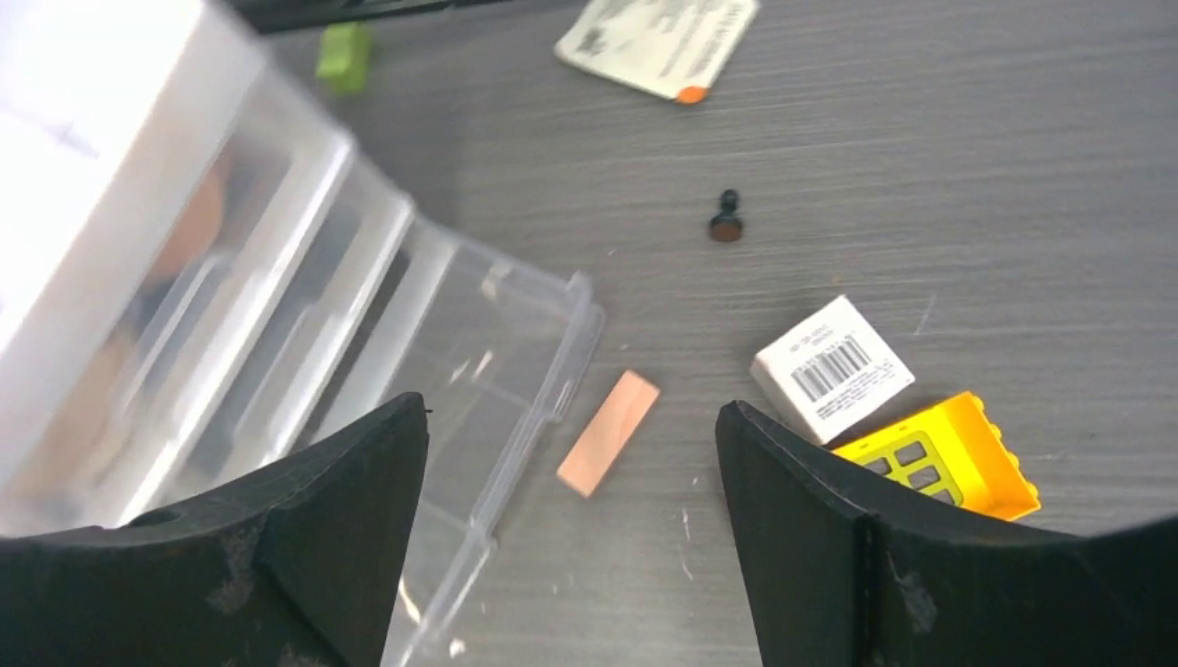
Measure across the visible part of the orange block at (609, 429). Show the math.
Actual size ≈ 7.6 cm
Opposite edges: (571, 487), (644, 379)
Apparent size = √((644 - 571)² + (487 - 379)²) = 130 px
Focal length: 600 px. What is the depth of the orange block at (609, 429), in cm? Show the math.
Depth = focal length × actual size / apparent size = 600 × 7.6 / 130 = 35.1 cm
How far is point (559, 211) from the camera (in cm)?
40.6
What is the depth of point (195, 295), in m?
0.241
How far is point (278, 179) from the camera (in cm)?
25.7
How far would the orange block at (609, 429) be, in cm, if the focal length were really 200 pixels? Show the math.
Depth = focal length × actual size / apparent size = 200 × 7.6 / 130 = 11.7 cm
